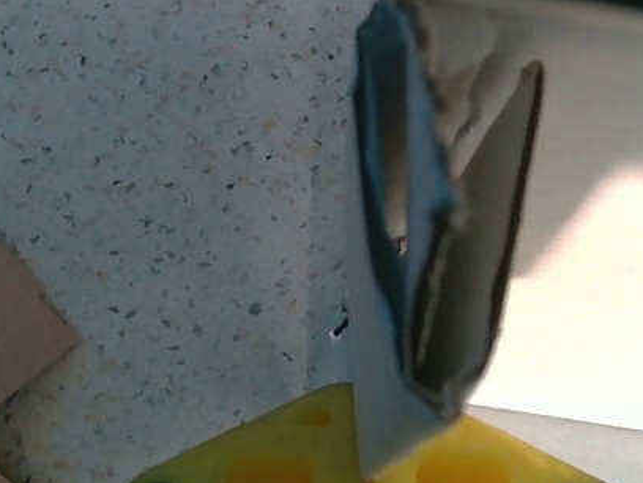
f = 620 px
> Distance from the point at column 51, row 321 to the point at column 172, row 247 (centimetres)? Return JSON.
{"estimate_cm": 3.4}
> Tell me how far it is between the point at column 271, row 128 and the point at column 290, row 194. [centimetres] Return JSON.
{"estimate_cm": 2.0}
> Depth reading at the point at column 21, row 146 (centimetres)? Return JSON.
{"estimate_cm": 17.0}
> If I drew a straight line from the point at column 114, row 114 to the point at column 21, row 146, how long would it be (centimetres)? Return JSON.
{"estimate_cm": 2.6}
